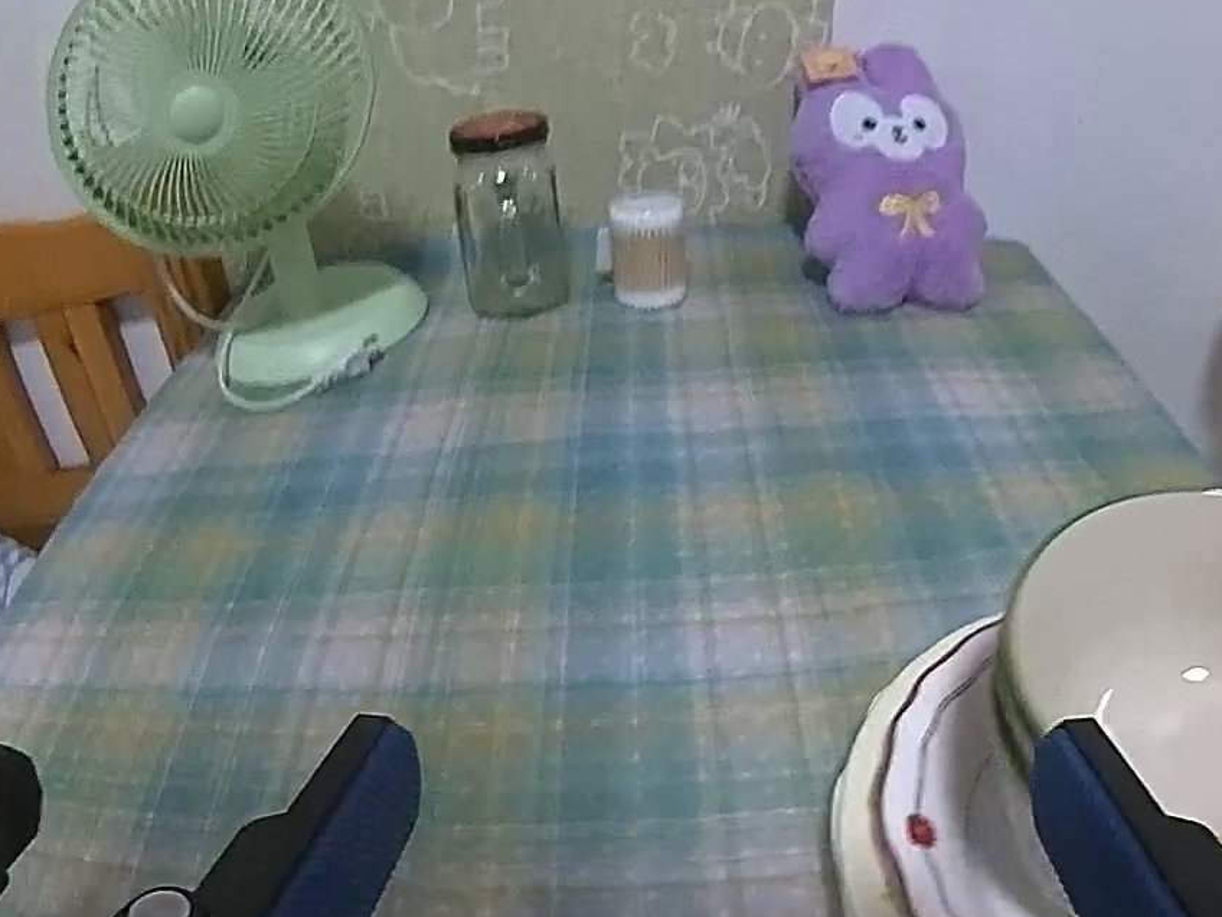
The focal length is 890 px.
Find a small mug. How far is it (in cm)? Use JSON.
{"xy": [644, 245], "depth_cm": 60.7}
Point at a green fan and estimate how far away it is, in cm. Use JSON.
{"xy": [212, 82], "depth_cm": 40.6}
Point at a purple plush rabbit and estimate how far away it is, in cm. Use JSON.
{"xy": [892, 232], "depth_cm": 60.0}
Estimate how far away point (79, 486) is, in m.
0.81
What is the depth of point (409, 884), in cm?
28.1
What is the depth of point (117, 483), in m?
0.48
